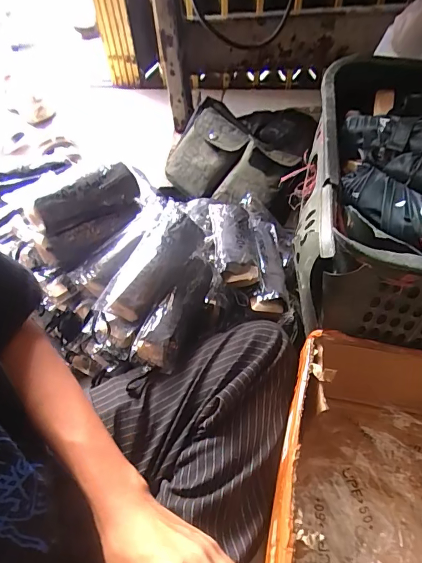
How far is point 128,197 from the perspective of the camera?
2.040 feet

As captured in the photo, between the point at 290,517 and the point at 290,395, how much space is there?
0.169 metres

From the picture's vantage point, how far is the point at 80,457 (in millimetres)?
312

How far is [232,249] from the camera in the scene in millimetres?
620

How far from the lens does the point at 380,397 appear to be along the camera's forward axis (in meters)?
0.612

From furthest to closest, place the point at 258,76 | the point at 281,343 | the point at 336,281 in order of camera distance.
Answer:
the point at 258,76 > the point at 281,343 > the point at 336,281

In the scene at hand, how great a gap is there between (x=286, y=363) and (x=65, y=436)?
30.5cm

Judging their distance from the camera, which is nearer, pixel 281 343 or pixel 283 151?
pixel 281 343

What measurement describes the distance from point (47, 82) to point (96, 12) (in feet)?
1.683

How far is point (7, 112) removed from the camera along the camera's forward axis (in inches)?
46.23

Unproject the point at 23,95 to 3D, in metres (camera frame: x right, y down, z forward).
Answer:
(-0.512, -0.491, 1.173)

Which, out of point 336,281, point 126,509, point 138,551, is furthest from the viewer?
point 336,281

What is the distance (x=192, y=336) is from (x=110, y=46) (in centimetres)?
93.6

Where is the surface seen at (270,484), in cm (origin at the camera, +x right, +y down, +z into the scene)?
(7.4, 25.5, 47.1)

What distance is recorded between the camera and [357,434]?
0.585 metres

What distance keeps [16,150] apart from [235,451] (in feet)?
3.251

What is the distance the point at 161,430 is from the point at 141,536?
232mm

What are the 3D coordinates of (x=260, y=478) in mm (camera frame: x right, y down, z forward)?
(61, 244, 466)

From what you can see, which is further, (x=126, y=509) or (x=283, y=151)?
(x=283, y=151)

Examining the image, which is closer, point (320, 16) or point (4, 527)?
point (4, 527)

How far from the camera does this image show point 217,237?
2.063ft

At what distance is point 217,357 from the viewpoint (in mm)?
532

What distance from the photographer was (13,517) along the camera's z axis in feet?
0.891
